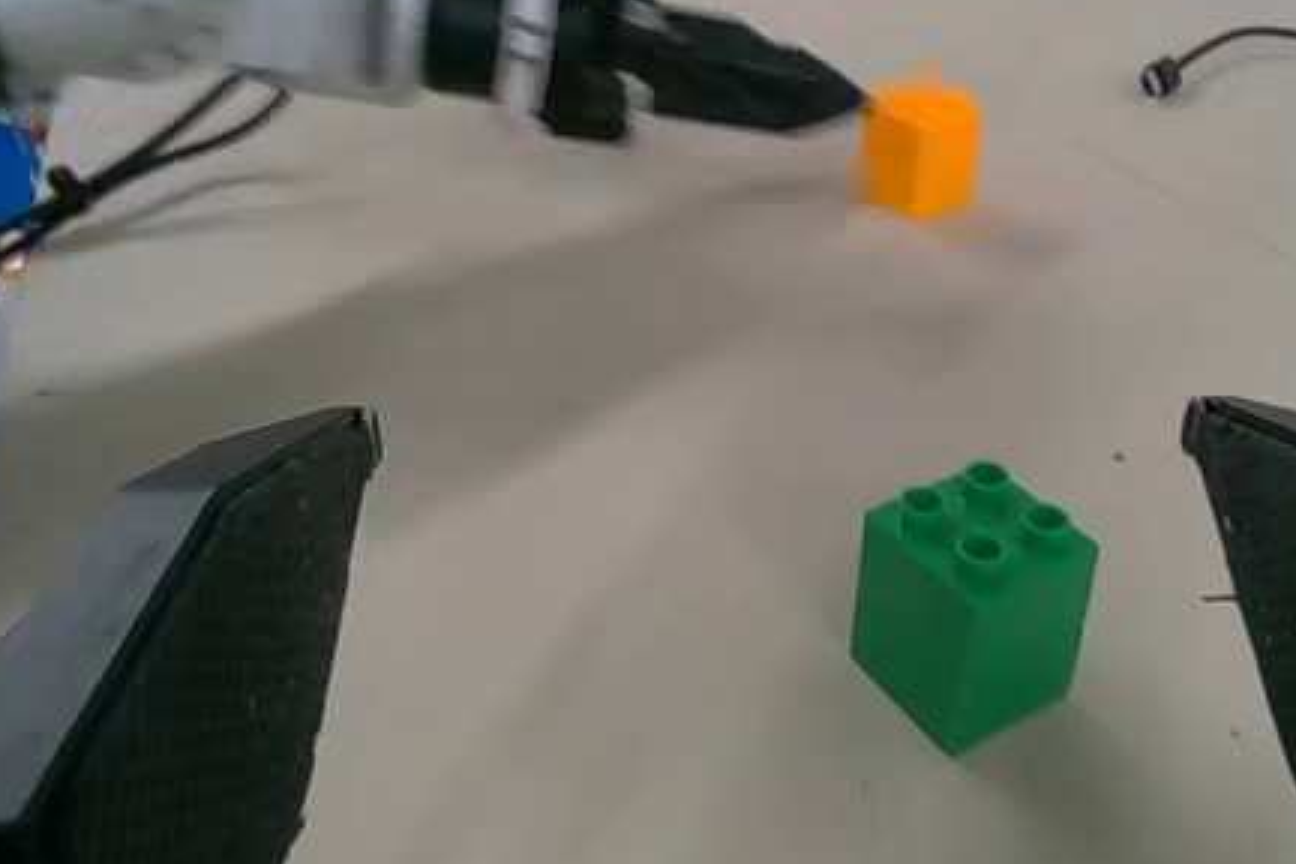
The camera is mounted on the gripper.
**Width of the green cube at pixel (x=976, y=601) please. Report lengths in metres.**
The green cube at pixel (x=976, y=601): about 0.053 metres.

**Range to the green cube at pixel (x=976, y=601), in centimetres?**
About 20.4 centimetres from the camera.

